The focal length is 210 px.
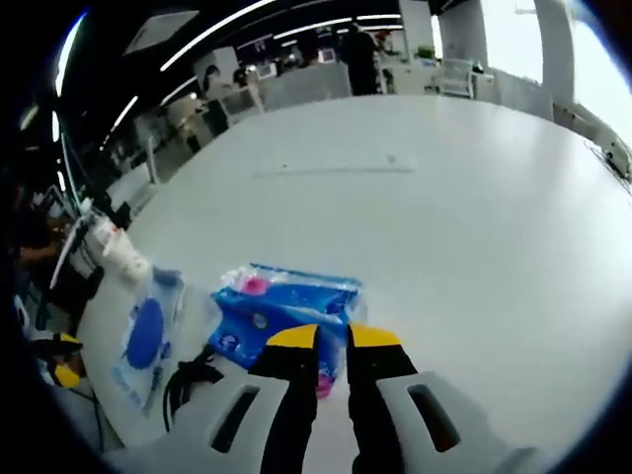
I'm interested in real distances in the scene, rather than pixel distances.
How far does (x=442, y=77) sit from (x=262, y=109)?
94.97 inches

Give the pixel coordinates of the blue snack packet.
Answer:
(281, 306)

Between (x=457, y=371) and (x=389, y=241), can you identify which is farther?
(x=389, y=241)

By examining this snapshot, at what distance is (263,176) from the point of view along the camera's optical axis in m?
0.424

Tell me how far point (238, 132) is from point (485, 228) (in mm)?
928

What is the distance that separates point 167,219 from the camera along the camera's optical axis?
0.416 metres

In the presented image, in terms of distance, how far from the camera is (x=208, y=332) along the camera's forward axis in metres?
0.201

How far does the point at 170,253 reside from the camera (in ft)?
1.059

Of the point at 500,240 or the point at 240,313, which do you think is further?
the point at 500,240

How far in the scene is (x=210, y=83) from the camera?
2.334 m

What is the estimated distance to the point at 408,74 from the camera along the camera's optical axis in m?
2.073

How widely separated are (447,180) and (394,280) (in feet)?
0.680

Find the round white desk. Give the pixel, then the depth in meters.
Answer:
(445, 226), 0.239 meters

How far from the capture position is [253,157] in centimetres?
51.8

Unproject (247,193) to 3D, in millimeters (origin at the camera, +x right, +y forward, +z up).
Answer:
(-157, 393, 74)

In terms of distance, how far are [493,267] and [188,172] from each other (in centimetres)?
85.3

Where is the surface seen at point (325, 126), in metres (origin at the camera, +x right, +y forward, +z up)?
(-0.002, 0.563, 0.302)

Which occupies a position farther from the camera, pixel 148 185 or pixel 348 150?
pixel 148 185

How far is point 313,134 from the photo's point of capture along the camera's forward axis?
0.535 metres
